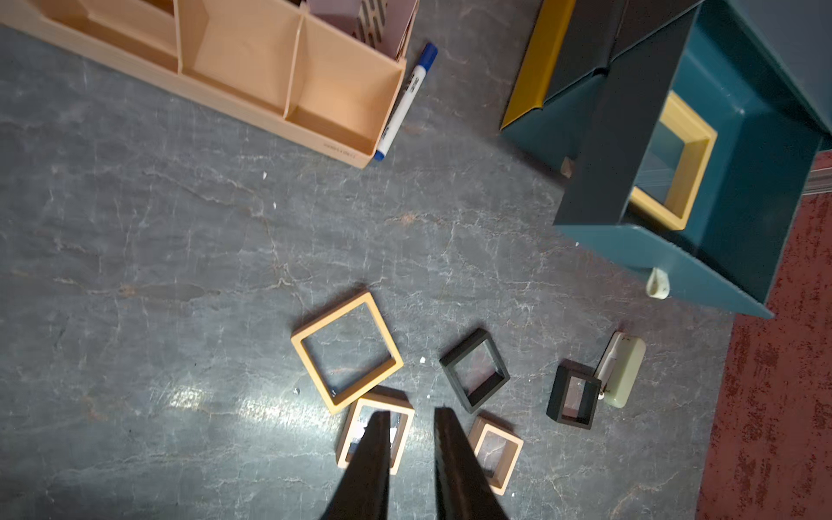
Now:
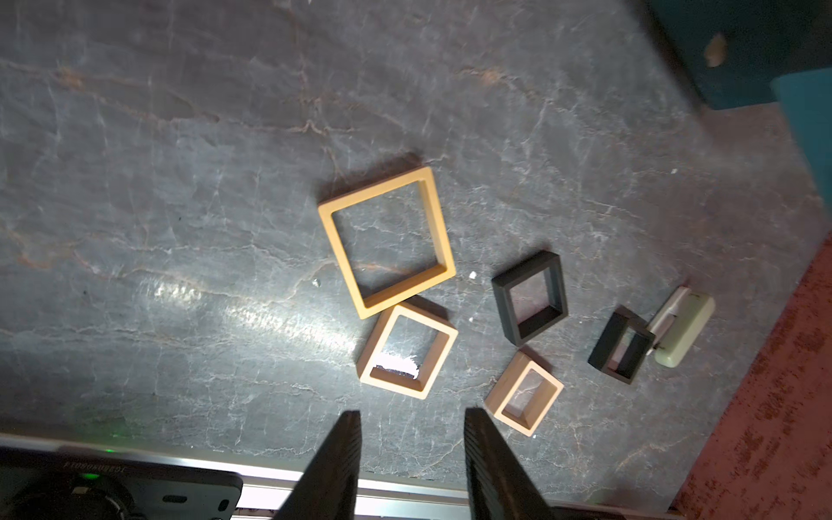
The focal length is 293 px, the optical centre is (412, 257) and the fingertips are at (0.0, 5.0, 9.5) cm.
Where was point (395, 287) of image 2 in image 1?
[357, 383]
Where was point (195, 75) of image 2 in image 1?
[204, 269]
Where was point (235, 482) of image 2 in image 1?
out of view
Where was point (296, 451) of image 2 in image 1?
out of view
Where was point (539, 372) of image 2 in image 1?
[496, 433]
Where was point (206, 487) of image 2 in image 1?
out of view
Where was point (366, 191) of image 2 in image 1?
[326, 318]
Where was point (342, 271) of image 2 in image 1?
[313, 380]
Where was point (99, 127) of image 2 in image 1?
[144, 316]
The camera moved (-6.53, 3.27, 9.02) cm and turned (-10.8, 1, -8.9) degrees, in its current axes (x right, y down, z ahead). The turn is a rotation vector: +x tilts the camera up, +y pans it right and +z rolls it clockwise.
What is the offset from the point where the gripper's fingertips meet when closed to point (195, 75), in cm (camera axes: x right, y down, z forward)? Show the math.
Same point in image 1: (204, 269)
Lens distortion: small, but non-square pixels can throw off triangulation
Depth by eye ≈ 17.9 cm
Right of the camera ≈ -13.3 cm
Down from the camera ≈ -10.5 cm
From the fingertips = (right, down, depth) - fingertips = (-13.3, -10.5, 17.9) - (0.0, 5.0, 9.5) = (-13.3, -15.5, 8.4) cm
If I closed now, would that point be between the fingertips? no
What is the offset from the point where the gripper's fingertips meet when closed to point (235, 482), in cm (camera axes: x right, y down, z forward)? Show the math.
Same point in image 1: out of view, so can't triangulate
Depth by eye ≈ 24.0 cm
Right of the camera ≈ -14.6 cm
Down from the camera ≈ 17.3 cm
From the fingertips = (right, down, depth) - fingertips = (-14.6, 17.3, 24.0) - (0.0, 5.0, 9.5) = (-14.6, 12.3, 14.5) cm
If I closed now, would that point be between the fingertips? no
